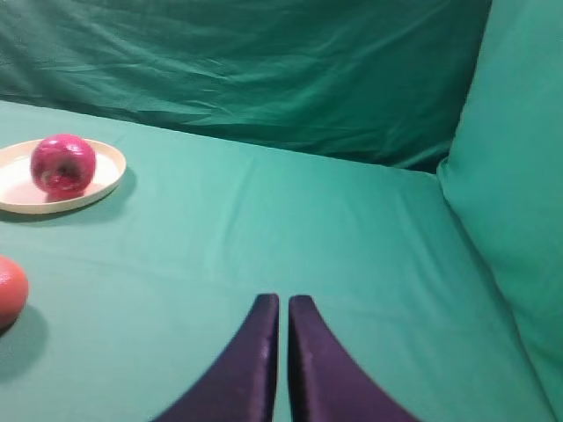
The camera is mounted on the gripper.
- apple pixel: (62, 163)
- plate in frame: 1
